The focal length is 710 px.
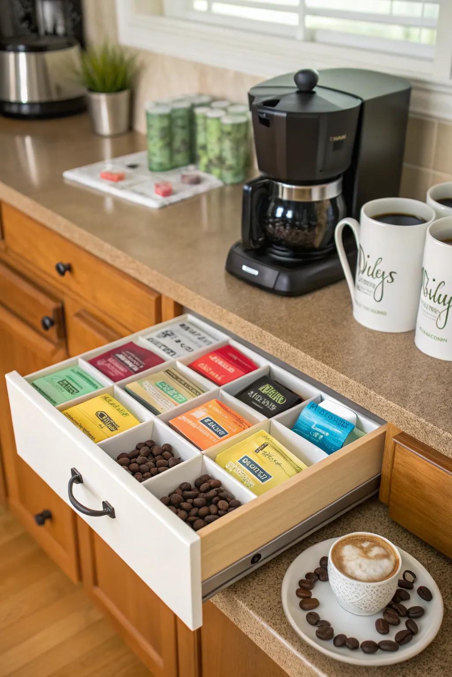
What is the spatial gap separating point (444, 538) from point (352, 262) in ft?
1.79

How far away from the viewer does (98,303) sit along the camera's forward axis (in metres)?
1.52

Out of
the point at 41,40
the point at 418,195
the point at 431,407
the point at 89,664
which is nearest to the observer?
the point at 431,407

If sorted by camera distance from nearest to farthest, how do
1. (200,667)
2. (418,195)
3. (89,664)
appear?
(200,667) → (418,195) → (89,664)

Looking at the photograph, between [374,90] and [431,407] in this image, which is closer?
[431,407]

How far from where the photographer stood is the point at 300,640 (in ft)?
2.70

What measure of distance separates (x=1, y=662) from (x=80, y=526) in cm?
43

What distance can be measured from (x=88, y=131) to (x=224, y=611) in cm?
165

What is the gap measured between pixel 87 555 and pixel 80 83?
57.3 inches

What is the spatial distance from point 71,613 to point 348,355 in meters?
1.27

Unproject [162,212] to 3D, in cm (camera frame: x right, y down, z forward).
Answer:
(-14, -28, 159)

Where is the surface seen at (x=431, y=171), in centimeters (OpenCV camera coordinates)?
(42, -34, 146)

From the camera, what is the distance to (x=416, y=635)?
82cm

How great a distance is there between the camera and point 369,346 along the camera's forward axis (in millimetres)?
1089

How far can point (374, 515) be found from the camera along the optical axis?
1025 mm

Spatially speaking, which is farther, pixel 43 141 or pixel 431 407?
pixel 43 141

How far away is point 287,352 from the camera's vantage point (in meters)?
1.09

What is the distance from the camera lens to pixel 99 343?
1537mm

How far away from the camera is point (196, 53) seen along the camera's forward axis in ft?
6.32

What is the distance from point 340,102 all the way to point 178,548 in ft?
2.54

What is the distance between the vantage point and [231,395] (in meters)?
1.12

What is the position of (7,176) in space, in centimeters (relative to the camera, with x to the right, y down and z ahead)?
(-55, -41, 177)

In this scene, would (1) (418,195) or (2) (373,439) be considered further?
(1) (418,195)
